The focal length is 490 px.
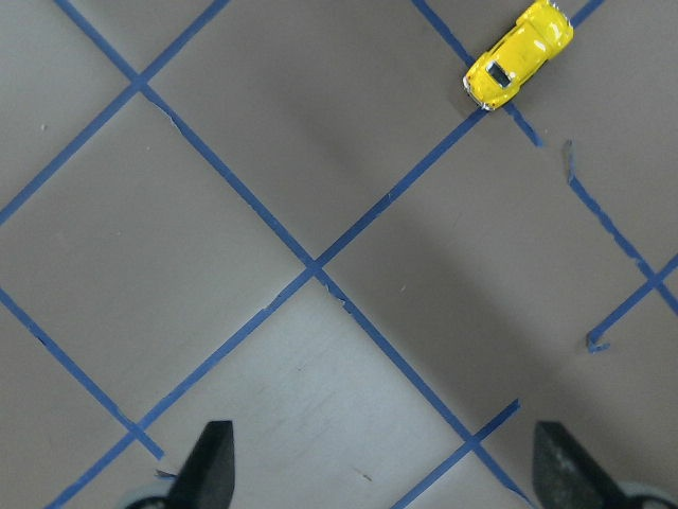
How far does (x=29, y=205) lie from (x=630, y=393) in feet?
2.064

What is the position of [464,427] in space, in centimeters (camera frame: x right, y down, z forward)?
(12.3, 17.8, 49.9)

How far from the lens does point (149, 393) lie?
0.487 metres

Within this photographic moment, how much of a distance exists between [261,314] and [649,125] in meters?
0.428

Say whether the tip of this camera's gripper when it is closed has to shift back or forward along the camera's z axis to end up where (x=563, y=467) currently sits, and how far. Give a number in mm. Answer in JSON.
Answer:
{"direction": "back", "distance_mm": 35}

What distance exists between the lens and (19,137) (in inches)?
18.35

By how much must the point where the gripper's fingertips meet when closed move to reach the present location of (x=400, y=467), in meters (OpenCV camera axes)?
(0.047, 0.160, 0.340)

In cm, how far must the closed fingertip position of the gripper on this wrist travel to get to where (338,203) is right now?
33.8

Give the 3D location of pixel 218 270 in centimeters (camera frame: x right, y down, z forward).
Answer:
(-12.2, 1.7, 48.1)

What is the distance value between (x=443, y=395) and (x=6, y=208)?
46.5cm

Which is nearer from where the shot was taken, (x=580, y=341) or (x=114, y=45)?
(x=114, y=45)

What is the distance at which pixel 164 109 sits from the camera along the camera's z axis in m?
0.468

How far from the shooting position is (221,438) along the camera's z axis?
0.134m

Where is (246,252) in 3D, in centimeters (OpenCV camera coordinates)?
(-9.5, -0.1, 48.0)

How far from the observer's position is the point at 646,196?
1.604ft

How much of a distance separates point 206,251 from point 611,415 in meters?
0.444

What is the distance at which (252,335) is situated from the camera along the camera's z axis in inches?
19.13

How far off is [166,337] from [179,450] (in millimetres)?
115

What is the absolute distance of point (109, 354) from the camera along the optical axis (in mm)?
483

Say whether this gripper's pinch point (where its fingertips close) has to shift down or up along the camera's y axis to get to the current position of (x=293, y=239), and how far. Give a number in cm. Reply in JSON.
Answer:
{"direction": "up", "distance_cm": 7.3}

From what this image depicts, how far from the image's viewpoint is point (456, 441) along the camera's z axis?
0.500m

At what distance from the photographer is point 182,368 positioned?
48.6cm

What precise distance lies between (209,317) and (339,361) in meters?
0.136
